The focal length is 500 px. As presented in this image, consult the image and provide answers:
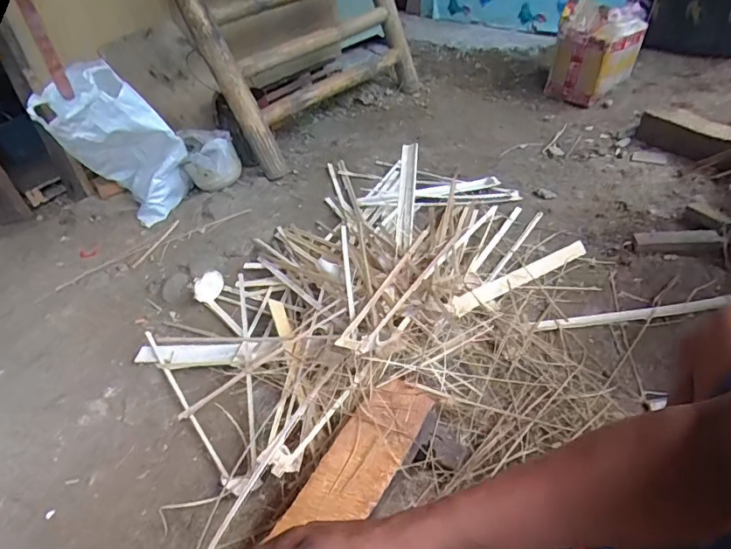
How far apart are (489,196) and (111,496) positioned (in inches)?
48.83

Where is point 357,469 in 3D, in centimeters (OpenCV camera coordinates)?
(-1.2, 28.3, 72.2)

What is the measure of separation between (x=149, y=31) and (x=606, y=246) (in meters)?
1.51

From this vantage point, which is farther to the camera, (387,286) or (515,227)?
(515,227)

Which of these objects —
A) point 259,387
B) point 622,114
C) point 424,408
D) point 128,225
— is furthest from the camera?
point 622,114

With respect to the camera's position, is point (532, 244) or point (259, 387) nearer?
point (259, 387)

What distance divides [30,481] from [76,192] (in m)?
1.10

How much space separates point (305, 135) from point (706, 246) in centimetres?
134.5

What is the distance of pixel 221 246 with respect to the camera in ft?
4.51

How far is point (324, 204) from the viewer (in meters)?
1.48

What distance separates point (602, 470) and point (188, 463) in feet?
2.44

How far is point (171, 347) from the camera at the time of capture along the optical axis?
1074 millimetres

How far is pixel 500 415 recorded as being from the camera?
88.7 cm

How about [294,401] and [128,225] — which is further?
[128,225]

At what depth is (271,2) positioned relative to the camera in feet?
5.47

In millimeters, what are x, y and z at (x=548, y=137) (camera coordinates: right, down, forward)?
(705, -527, 1908)

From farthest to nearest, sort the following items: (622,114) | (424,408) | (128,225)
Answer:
(622,114), (128,225), (424,408)

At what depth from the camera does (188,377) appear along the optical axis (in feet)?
3.34

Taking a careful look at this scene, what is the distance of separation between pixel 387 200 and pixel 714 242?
34.93 inches

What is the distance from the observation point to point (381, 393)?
31.34 inches

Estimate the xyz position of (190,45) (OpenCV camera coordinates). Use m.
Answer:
(-0.560, -0.734, 1.585)

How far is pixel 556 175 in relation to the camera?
1.71 meters

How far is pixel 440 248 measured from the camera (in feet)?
3.67
